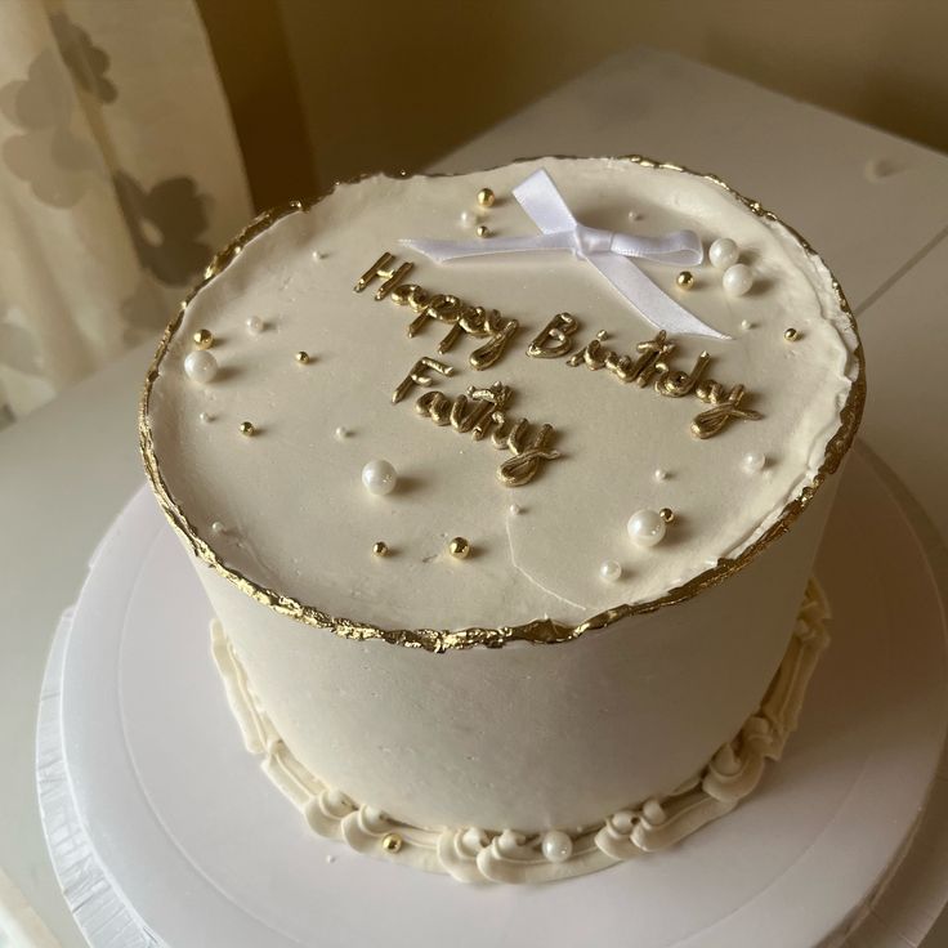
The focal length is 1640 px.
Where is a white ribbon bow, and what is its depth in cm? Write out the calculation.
Position in the image: (594, 251)
Edge pixels: (401, 241), (728, 336)
Span in pixels = √((728 − 401)² + (336 − 241)²) = 341 px
True span ≈ 8.6 cm
Depth = focal length × true span ÷ span in pixels = 1640 × 8.6 ÷ 341 = 41.4 cm
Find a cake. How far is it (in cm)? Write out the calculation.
Position in the image: (511, 502)
Edge pixels: (481, 879), (537, 162)
Span in pixels = √((537 − 481)² + (879 − 162)²) = 719 px
True span ≈ 16.8 cm
Depth = focal length × true span ÷ span in pixels = 1640 × 16.8 ÷ 719 = 38.3 cm
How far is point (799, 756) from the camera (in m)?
0.42
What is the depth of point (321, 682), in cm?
36.4
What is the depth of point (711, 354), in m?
0.39
